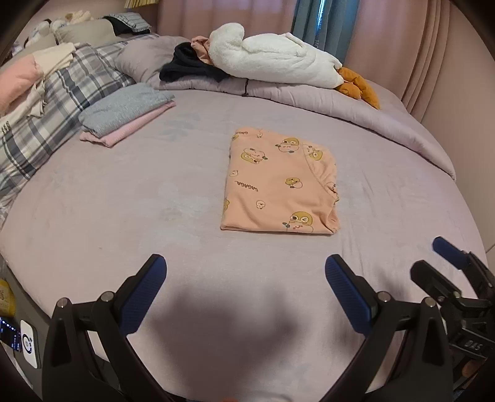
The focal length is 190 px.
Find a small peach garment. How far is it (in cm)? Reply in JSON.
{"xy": [280, 182], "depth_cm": 28.1}
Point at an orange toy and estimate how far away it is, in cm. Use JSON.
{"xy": [359, 87], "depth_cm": 61.6}
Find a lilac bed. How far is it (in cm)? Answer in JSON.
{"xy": [124, 201], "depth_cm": 25.2}
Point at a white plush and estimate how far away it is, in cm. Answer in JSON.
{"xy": [272, 59], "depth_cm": 44.6}
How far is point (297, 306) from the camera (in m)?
0.190
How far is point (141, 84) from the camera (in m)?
0.429
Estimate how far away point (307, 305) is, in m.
0.191
